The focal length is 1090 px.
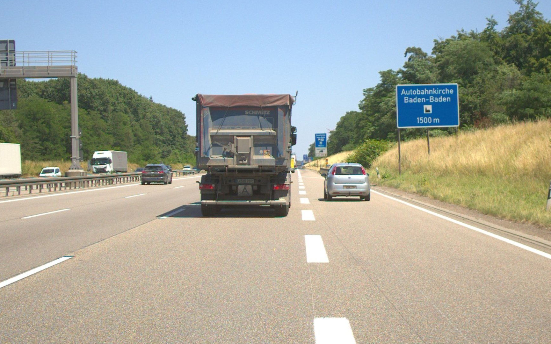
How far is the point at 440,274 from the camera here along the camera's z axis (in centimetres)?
1492

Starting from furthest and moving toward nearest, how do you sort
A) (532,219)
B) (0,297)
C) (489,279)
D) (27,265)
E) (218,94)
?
(218,94), (532,219), (27,265), (489,279), (0,297)

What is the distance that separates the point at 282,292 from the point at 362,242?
26.3ft

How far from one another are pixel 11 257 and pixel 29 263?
3.53 ft

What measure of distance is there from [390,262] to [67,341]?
834 cm

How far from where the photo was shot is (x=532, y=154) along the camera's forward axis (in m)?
39.7

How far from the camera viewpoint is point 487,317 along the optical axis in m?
10.8

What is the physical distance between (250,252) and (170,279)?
461cm

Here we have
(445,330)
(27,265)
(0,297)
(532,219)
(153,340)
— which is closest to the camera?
(153,340)

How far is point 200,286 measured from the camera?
43.9 ft

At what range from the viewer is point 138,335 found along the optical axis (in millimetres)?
9653

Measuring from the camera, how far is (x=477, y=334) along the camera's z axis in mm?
9665

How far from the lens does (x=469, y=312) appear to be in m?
11.2

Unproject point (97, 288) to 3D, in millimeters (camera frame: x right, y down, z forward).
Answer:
(-2157, 1393, 13184)

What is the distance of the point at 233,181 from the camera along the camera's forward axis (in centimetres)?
2886

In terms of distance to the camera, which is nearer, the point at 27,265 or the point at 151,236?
the point at 27,265

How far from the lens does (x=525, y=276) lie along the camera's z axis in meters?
14.6

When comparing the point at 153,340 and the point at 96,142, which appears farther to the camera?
the point at 96,142

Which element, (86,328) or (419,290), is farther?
(419,290)

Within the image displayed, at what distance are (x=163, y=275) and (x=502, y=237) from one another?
9.63 m

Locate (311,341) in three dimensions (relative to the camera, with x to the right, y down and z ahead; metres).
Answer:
(0.31, 1.44, 9.30)

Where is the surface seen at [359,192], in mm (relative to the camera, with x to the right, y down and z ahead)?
(3128, 768, 40626)

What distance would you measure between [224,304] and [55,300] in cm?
187
